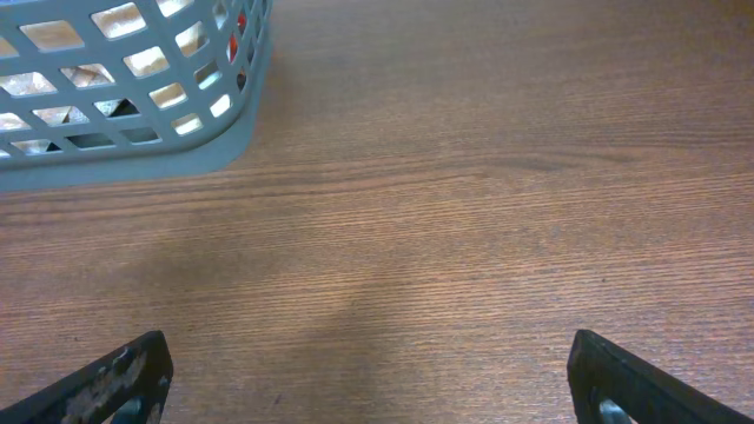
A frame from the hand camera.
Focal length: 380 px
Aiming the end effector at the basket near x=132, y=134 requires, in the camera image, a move up.
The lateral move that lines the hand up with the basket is 16.4 cm left.
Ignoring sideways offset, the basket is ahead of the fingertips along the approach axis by 18.1 cm.
